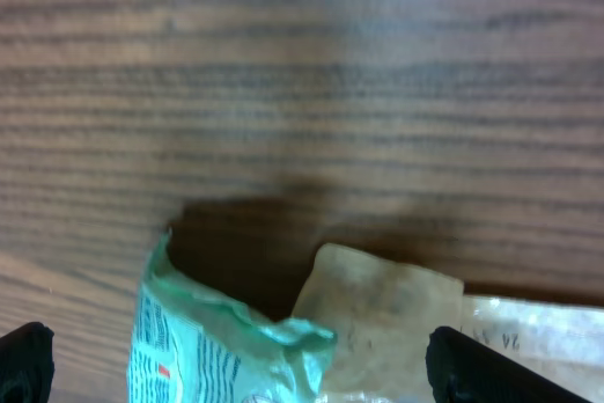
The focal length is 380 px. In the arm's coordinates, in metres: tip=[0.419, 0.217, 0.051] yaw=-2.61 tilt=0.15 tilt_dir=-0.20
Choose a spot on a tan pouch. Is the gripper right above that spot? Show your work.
Tan pouch: pixel (378, 307)
Where the gripper would land: (254, 302)
Error right in the picture ≈ 0.039 m
Error up in the picture ≈ -0.005 m
Picture right, in the arm's axes = (cos(yaw), sin(yaw)) = (cos(-2.61), sin(-2.61)) = (-0.862, -0.507)
Picture up, in the arm's axes = (-sin(yaw), cos(yaw)) = (0.507, -0.862)
Move = error right × picture right + error up × picture up = 0.039 × (-0.862, -0.507) + (-0.005) × (0.507, -0.862) = (-0.036, -0.015) m
New position = tip + move = (0.419, 0.217) + (-0.036, -0.015) = (0.383, 0.202) m
Distance to move = √((-0.036)² + (-0.015)²) = 0.039 m
Lined up (within 0.02 m)? 0.039 ≥ 0.02, so no
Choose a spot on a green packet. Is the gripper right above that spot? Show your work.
Green packet: pixel (216, 346)
Where the gripper would land: (254, 302)
Error right in the picture ≈ -0.010 m
Error up in the picture ≈ -0.014 m
Picture right, in the arm's axes = (cos(yaw), sin(yaw)) = (cos(-2.61), sin(-2.61)) = (-0.862, -0.507)
Picture up, in the arm's axes = (-sin(yaw), cos(yaw)) = (0.507, -0.862)
Move = error right × picture right + error up × picture up = -0.010 × (-0.862, -0.507) + (-0.014) × (0.507, -0.862) = (0.002, 0.017) m
New position = tip + move = (0.419, 0.217) + (0.002, 0.017) = (0.421, 0.234) m
Distance to move = √(0.002² + 0.017²) = 0.017 m
Lined up (within 0.02 m)? 0.017 < 0.02, so yes
